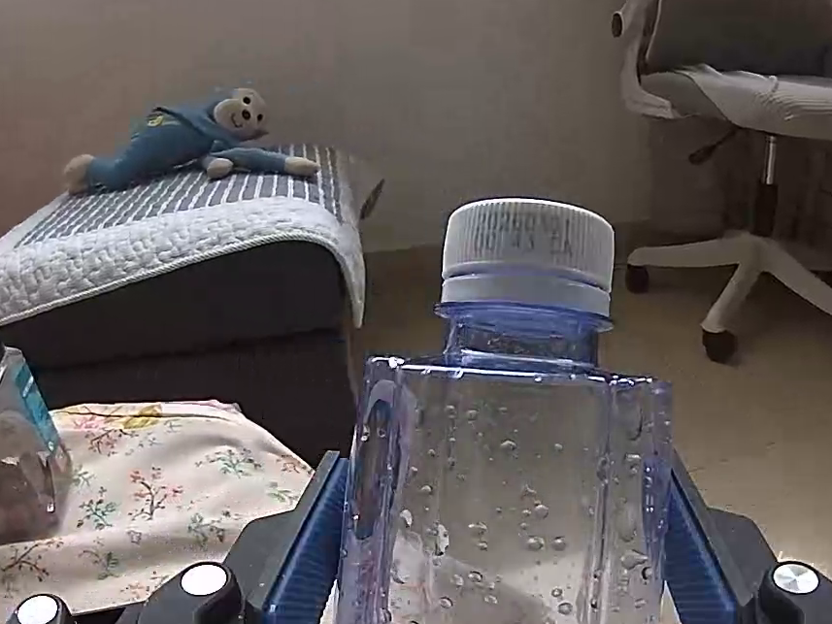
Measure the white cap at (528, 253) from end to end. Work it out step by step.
True size ≈ 3.1 cm
Edges: (443, 246), (613, 261)
Size in pixels = √((613 - 443)² + (261 - 246)²) = 171 px
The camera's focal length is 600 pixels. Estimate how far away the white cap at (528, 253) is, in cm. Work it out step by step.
Depth = focal length · true size / size in pixels = 600 · 3.1 / 171 = 10.9 cm
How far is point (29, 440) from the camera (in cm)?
34.3
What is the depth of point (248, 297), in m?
0.619
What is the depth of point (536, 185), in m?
1.360
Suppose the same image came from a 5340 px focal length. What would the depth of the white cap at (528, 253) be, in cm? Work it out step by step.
Depth = focal length · true size / size in pixels = 5340 · 3.1 / 171 = 96.8 cm
